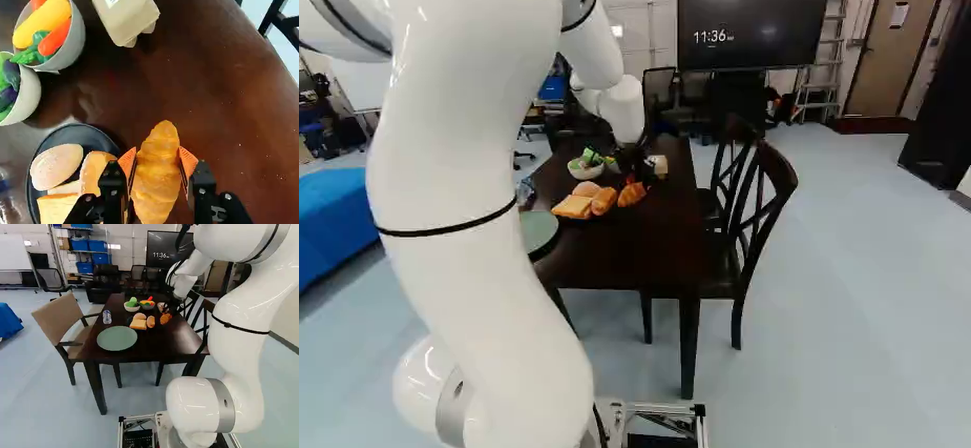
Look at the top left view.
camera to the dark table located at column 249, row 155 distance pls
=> 221 millimeters or so.
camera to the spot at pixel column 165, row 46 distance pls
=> 300 millimeters or so.
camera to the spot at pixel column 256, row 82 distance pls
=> 236 millimeters or so.
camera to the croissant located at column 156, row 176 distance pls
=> 167 millimeters or so.
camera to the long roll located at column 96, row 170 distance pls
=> 243 millimeters or so.
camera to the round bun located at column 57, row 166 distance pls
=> 278 millimeters or so.
